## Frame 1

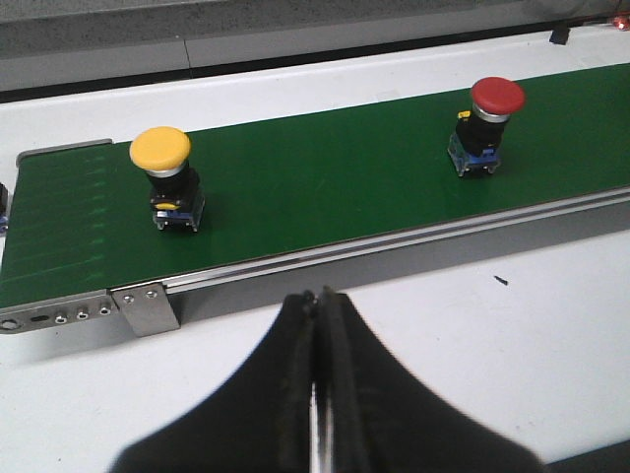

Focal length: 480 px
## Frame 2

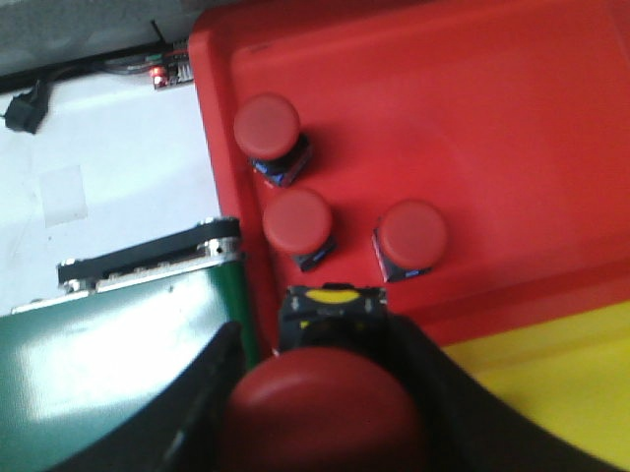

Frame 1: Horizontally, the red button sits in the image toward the right.
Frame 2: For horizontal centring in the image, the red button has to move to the left.
